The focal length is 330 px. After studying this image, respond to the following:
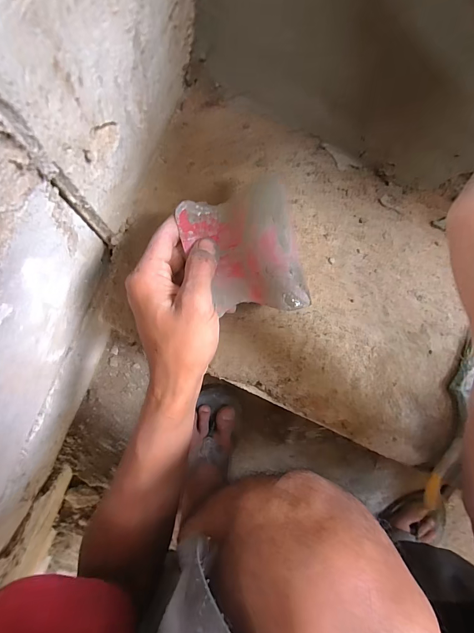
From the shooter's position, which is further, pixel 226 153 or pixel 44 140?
pixel 226 153

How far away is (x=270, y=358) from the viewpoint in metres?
0.355

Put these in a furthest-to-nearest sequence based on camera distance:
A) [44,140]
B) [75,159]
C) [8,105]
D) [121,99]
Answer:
[121,99] → [75,159] → [44,140] → [8,105]

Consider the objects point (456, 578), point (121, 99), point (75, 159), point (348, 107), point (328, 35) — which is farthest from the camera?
point (456, 578)

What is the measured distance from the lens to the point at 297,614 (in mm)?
164

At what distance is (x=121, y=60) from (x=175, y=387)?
0.219 m

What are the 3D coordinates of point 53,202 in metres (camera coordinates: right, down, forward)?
(-0.121, -0.075, 0.222)

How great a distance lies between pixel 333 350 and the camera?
0.367 meters

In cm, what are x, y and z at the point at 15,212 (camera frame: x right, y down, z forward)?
(-12.8, -5.9, 19.4)

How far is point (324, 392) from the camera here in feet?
1.194

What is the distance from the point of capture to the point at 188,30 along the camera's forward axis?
10.99 inches

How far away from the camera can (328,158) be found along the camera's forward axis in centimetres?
36.4

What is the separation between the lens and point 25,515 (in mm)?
492

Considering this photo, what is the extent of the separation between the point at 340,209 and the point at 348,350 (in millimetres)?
156

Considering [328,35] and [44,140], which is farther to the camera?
[328,35]

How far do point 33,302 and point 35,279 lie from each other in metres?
0.023

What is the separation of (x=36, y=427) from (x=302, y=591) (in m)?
0.344

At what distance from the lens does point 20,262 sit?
216 millimetres

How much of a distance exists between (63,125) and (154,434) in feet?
0.720

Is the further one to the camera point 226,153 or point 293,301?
point 226,153

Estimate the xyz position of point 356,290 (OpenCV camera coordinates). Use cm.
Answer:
(13.3, -2.8, 37.4)

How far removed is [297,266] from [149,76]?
0.188 metres

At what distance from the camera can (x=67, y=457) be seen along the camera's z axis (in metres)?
0.553
